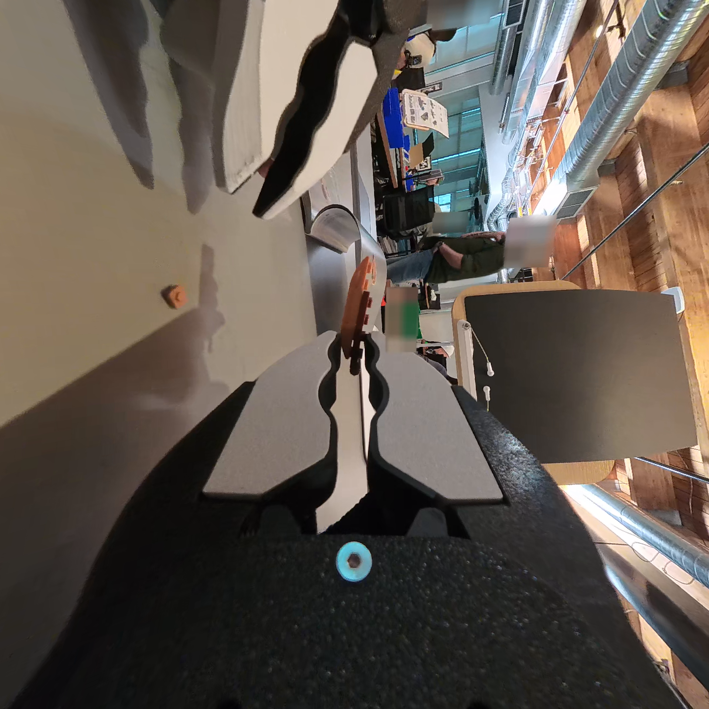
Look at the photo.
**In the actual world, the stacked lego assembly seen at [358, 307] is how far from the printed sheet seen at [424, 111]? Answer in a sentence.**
The distance separating the stacked lego assembly seen at [358, 307] and the printed sheet seen at [424, 111] is roughly 290.8 cm.

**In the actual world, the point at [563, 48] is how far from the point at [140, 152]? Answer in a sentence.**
The distance separating the point at [563, 48] and the point at [140, 152] is roughly 656.7 cm.

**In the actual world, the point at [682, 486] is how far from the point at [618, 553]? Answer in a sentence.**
The distance separating the point at [682, 486] and the point at [618, 553] is roughly 103.4 cm.

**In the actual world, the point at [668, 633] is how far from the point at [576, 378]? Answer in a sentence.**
The distance separating the point at [668, 633] and the point at [576, 378] is roughly 355.1 cm.

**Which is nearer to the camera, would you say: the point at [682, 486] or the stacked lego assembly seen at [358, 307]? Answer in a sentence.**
Of the point at [682, 486] and the stacked lego assembly seen at [358, 307], the camera is closer to the stacked lego assembly seen at [358, 307].

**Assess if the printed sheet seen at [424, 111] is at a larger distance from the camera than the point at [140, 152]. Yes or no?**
yes

